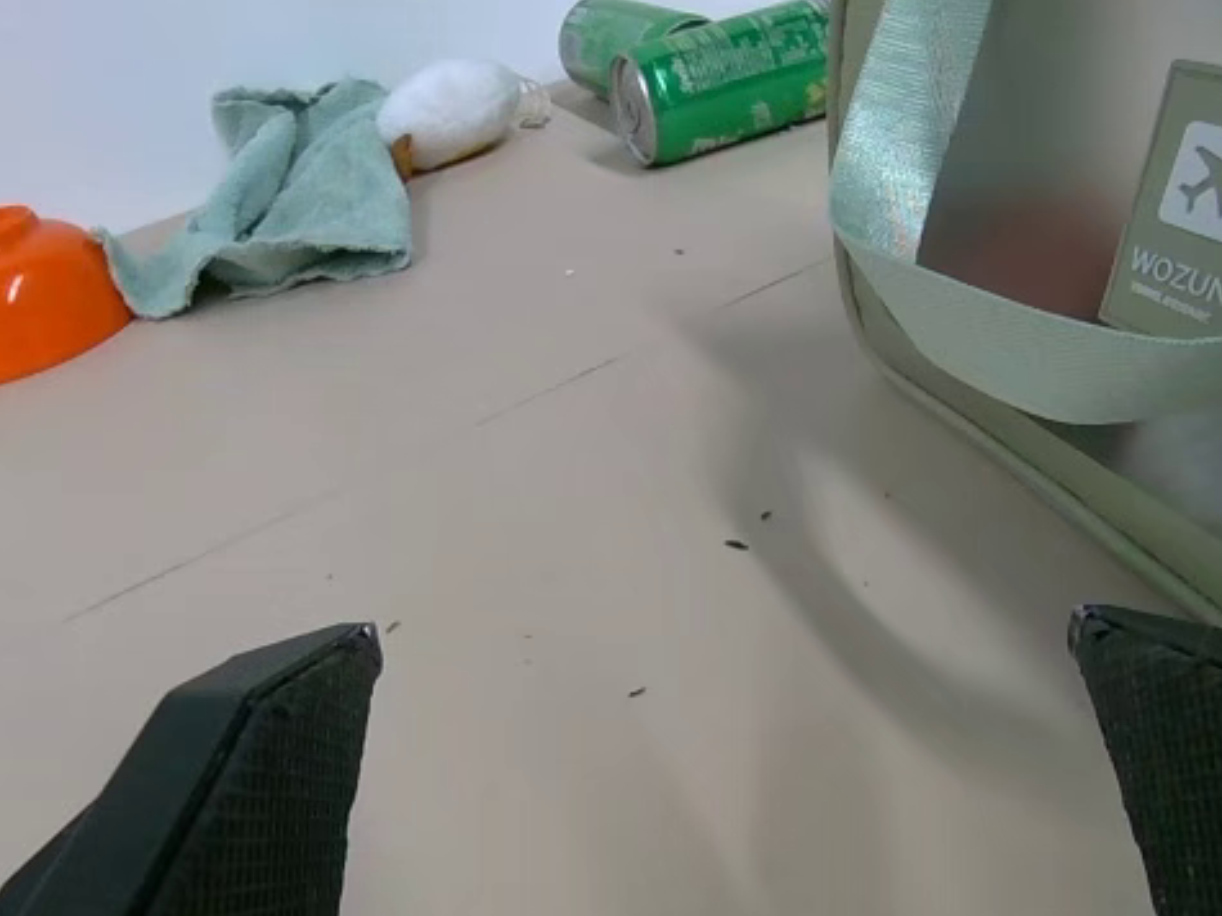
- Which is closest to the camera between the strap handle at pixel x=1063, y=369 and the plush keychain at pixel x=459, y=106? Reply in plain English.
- Of the strap handle at pixel x=1063, y=369 and the plush keychain at pixel x=459, y=106, the lower depth value goes to the strap handle.
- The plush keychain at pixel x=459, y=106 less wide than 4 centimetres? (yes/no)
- No
